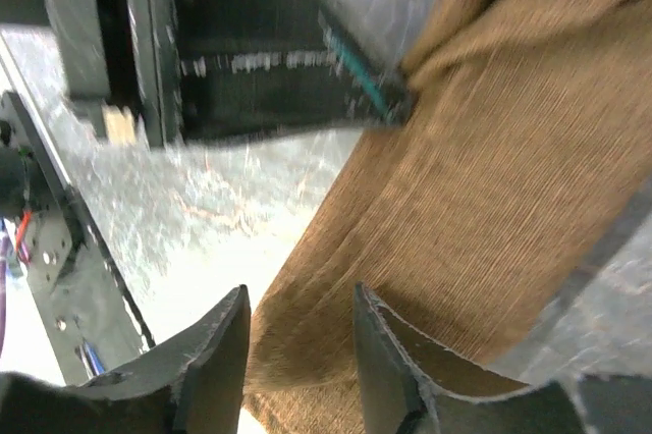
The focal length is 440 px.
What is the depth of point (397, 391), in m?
0.073
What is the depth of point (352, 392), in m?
0.165
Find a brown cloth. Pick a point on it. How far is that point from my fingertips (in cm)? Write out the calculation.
Where the fingertips would meet: pixel (300, 295), depth ≈ 15.0 cm
Brown cloth: pixel (563, 86), depth ≈ 12.3 cm
Forward = object depth − fingertip depth = 12.3 − 15.0 = -2.7 cm
Right of the fingertips ≈ 7.5 cm
Down from the fingertips ≈ -6.2 cm
Straight-line distance = √(forward² + right² + down²) = √((-2.7)² + 7.5² + (-6.2)²) = 10.1 cm
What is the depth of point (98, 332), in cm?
32.0
